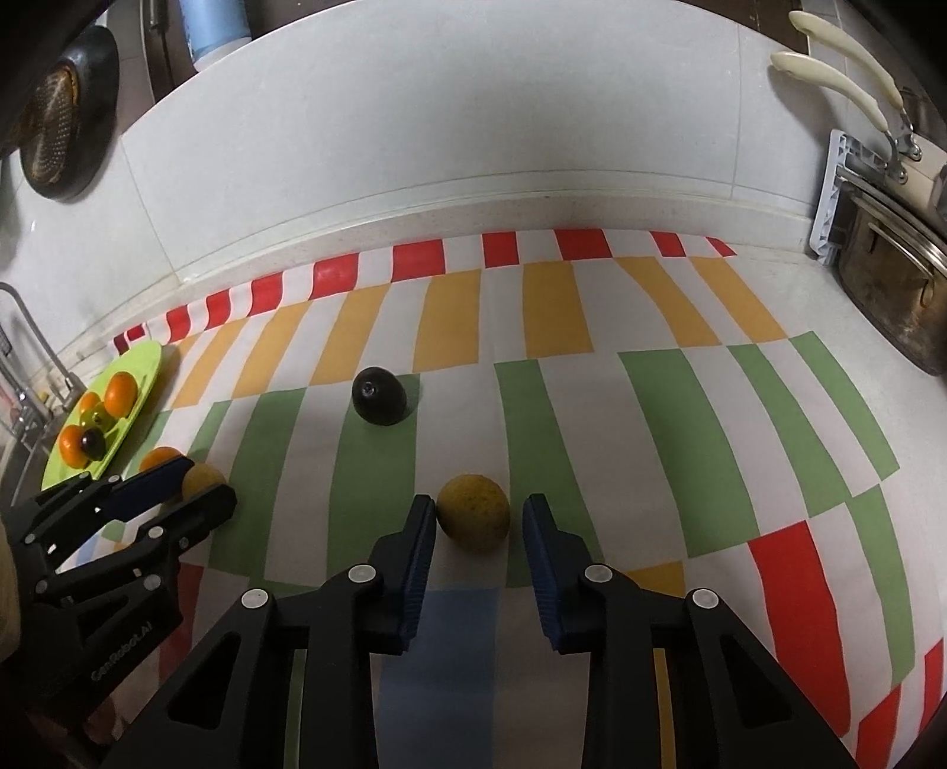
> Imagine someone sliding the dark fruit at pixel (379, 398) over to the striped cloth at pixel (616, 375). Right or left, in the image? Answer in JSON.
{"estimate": "right"}
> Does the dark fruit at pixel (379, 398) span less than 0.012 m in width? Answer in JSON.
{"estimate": false}
